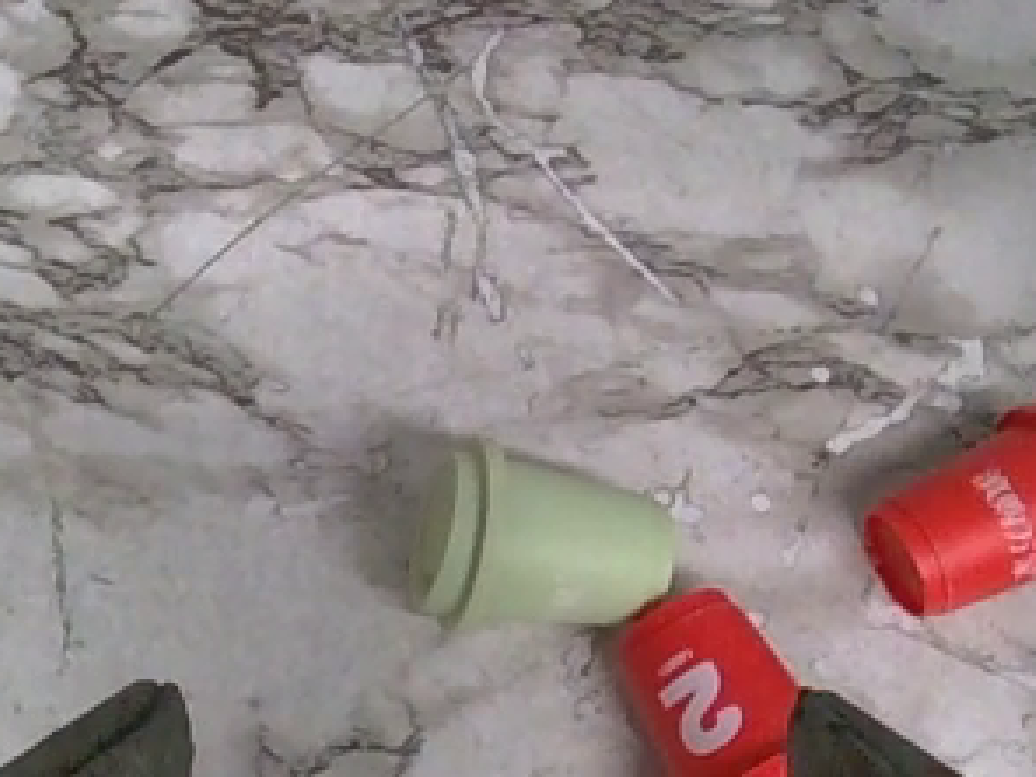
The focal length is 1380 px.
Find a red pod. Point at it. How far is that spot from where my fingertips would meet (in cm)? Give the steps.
Where the fingertips would meet: at (441, 716), depth ≈ 15.0 cm
Red pod: at (1027, 509), depth ≈ 25.8 cm
Forward = object depth - fingertip depth = 25.8 - 15.0 = 10.8 cm
Right of the fingertips ≈ 10.6 cm
Down from the fingertips ≈ -2.6 cm
Straight-line distance = sqrt(forward^2 + right^2 + down^2) = sqrt(10.8^2 + 10.6^2 + (-2.6)^2) = 15.4 cm
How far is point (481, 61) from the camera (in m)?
0.309
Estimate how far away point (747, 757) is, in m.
0.232
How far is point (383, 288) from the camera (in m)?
0.286
